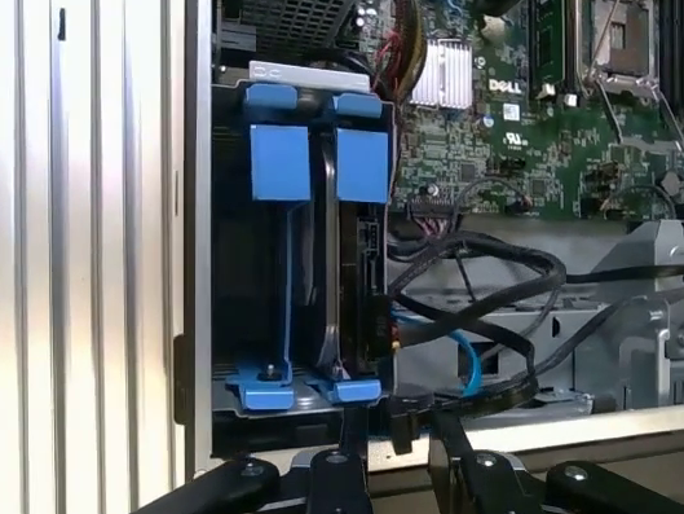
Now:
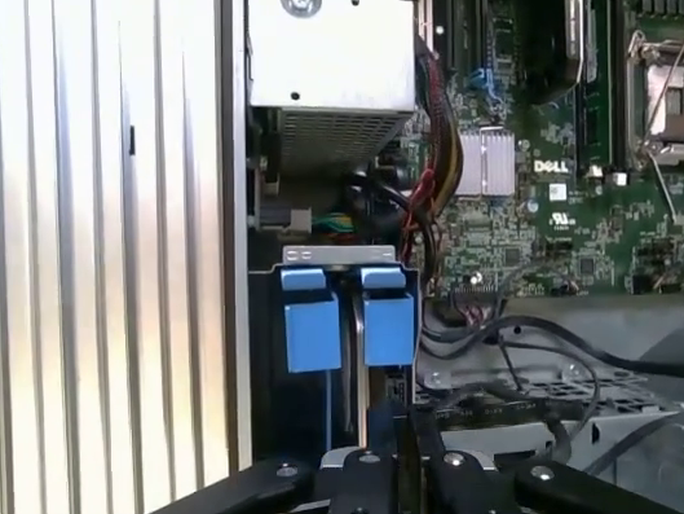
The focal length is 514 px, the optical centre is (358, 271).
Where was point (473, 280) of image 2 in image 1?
[430, 191]
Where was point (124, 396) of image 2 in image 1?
[47, 306]
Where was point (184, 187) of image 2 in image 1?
[123, 79]
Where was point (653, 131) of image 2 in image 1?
[599, 62]
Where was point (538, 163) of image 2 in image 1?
[493, 82]
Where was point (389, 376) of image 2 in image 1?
[361, 218]
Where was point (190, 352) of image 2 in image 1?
[126, 260]
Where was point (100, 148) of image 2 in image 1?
[25, 25]
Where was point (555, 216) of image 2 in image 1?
[508, 136]
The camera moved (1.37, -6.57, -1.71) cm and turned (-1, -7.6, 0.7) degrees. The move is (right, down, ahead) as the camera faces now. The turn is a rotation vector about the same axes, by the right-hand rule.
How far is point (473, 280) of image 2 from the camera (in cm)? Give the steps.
Match in image 1: (430, 191)
Lens distortion: small
Without the rotation = (430, 191) rotated by (1, 7.6, -0.7) degrees = (500, 178)
Disparity in y = 178 - 280 = -102 px
Pixels from centre = 178 - 271 = -93 px
Depth = (focal length × move down - pixels from centre × move ahead) / disparity = (514 × (-6.57) - (-93) × (-1.71)) / (-102) = (-3376.98 - 159.03) / (-102) = -3536.01 / (-102) = 34.7 cm
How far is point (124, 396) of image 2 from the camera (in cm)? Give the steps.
Match in image 1: (47, 306)
Lens distortion: small
Without the rotation = (47, 306) rotated by (1, 7.6, -0.7) degrees = (134, 298)
Disparity in y = 298 - 396 = -98 px
Pixels from centre = 298 - 271 = 27 px
Depth = (focal length × move down - pixels from centre × move ahead) / disparity = (514 × (-6.57) - 27 × (-1.71)) / (-98) = (-3376.98 - (-46.17)) / (-98) = -3330.81 / (-98) = 34.0 cm
